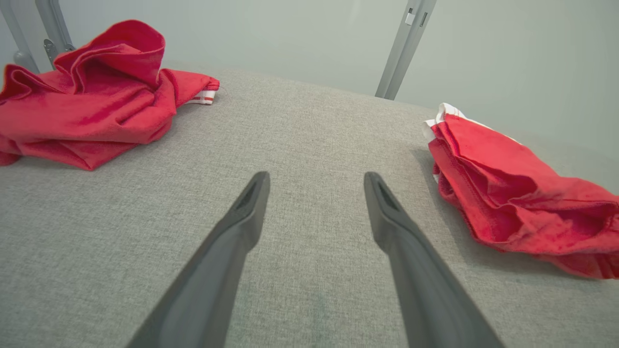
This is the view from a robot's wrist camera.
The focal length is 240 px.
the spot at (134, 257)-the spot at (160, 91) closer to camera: spot at (134, 257)
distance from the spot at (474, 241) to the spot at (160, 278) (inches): 9
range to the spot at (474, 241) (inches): 8
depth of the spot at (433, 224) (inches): 8
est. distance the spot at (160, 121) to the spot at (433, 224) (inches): 10
